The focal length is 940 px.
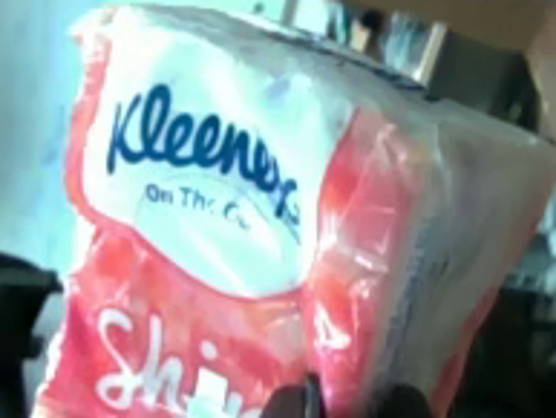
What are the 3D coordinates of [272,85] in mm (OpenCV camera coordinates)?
(0, -13, 98)

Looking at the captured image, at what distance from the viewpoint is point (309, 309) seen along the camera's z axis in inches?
3.75

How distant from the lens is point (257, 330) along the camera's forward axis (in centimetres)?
10.2

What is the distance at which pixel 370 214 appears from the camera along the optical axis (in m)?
0.09

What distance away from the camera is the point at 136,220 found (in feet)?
0.37

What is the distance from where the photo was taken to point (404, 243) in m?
0.09

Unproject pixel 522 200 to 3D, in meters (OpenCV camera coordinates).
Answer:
(0.027, -0.001, 0.103)

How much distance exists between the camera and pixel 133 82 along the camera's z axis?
11.0 centimetres

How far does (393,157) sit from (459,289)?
0.058ft

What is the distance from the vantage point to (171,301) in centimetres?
11.0

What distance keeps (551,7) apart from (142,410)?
0.90m

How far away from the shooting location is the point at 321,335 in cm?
9.4

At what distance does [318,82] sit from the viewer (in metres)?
0.10

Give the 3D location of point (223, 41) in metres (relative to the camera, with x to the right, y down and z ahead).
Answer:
(-0.006, -0.019, 0.106)
